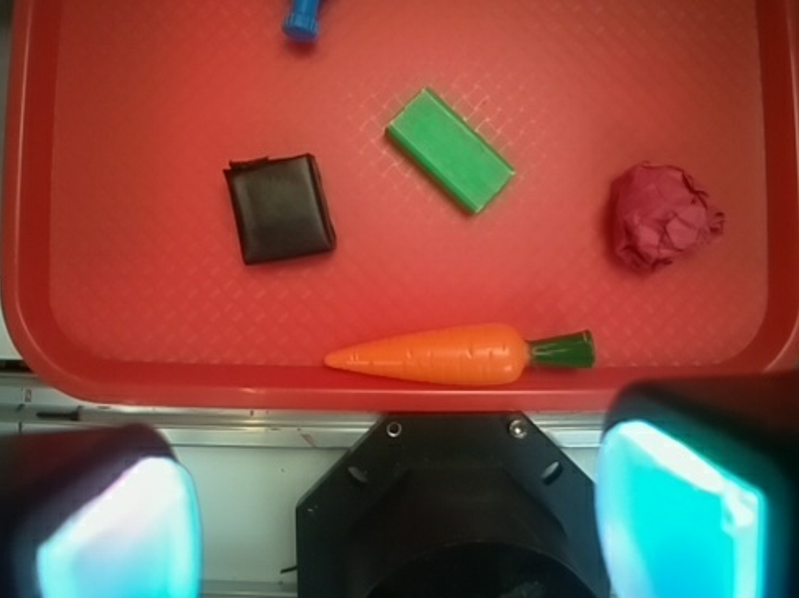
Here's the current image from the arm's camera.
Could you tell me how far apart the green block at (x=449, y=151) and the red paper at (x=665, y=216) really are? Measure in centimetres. That's roughly 10.0 cm.
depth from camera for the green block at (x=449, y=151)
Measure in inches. It's 10.1 in away.
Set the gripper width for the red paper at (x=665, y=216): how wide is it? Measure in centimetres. Close to 4.6 cm.
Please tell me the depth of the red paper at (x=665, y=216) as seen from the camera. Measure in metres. Roughly 0.233 m.
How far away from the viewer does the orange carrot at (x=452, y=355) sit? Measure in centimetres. It's about 24.8 cm away.
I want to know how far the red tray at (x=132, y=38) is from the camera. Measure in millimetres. 266 mm from the camera.
